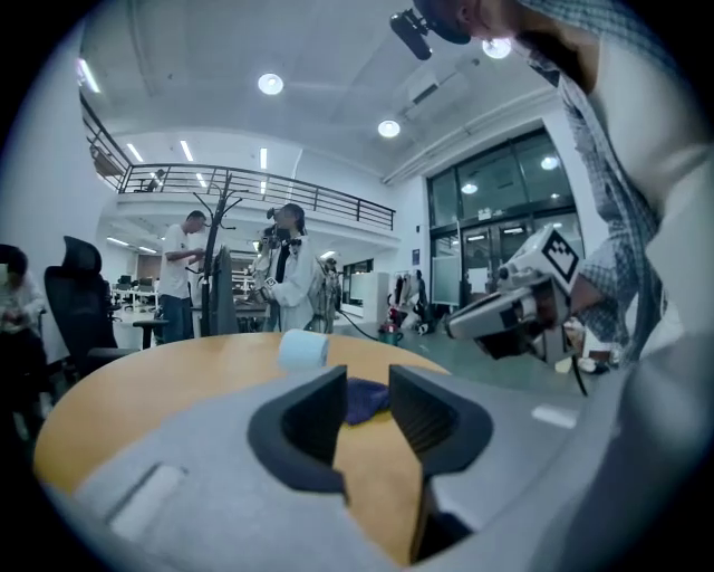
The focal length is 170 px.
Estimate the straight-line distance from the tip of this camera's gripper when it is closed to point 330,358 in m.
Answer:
0.471

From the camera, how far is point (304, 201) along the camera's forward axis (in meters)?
3.684

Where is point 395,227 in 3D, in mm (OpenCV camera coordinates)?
(1074, -1797, 5084)

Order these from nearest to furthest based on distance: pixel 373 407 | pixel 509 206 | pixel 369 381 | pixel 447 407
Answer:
1. pixel 447 407
2. pixel 373 407
3. pixel 369 381
4. pixel 509 206

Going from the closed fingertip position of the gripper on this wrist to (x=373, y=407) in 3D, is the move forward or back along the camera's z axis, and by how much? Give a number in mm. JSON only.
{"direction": "forward", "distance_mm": 148}

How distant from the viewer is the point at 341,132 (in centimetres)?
337.0

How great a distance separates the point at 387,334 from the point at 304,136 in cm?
494.0

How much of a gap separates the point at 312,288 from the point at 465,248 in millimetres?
3659

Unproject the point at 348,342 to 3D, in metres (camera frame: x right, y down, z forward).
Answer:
(-0.054, 0.245, 0.685)

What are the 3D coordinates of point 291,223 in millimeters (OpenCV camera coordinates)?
(-520, -452, 1165)

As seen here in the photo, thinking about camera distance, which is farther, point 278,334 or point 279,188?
point 279,188

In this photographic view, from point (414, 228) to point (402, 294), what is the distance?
186.8 cm

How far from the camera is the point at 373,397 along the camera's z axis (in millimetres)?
270

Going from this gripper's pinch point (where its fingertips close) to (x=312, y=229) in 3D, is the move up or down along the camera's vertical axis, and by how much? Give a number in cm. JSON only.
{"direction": "up", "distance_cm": 128.1}

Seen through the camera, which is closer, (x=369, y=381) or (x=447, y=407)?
(x=447, y=407)

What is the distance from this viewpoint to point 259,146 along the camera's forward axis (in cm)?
350.3

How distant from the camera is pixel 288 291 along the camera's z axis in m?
1.013

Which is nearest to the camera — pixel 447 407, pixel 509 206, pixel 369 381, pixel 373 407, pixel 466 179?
pixel 447 407

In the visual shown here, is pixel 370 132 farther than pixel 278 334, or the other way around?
pixel 370 132

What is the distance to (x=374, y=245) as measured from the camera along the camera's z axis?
475.8cm

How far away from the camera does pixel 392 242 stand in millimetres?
4801

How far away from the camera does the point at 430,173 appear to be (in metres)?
4.005

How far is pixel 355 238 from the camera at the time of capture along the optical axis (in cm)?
418.4

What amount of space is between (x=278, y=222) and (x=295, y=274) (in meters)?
0.449

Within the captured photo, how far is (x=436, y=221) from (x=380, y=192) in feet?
6.646

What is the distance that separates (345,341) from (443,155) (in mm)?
4881

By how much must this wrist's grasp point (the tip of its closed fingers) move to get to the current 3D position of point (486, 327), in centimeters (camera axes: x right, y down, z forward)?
(13.0, -0.5, 4.7)
